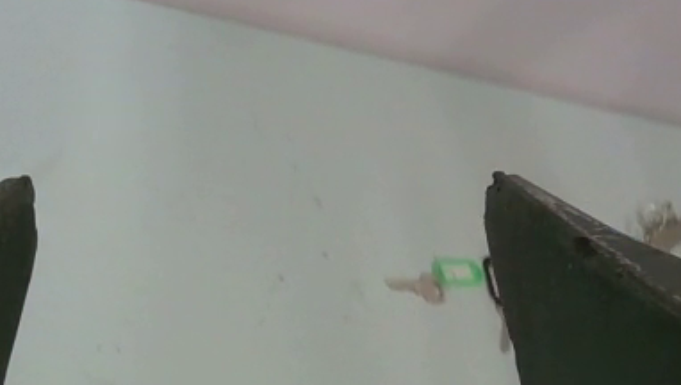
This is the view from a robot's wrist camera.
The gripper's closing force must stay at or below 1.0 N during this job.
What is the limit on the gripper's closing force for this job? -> The closing force limit is 1.0 N.
Depth of point (473, 24) from the viewer? -> 30.7 inches
Which has more distance from the camera: point (191, 11) or point (2, 312)? -> point (191, 11)
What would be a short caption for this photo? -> Key and green tag near a gripper
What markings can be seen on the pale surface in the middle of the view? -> It has a few small, faint dark specks and smudges.
What's the depth to the point @ (457, 275)? -> 26.6 inches
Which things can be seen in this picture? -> A key, a green tag, a black loop-like item, part of a crinkled brownish item at the right edge, and two dark gripper fingers over a pale surface.
How far back from the lens is point (480, 6)? -> 29.9 inches
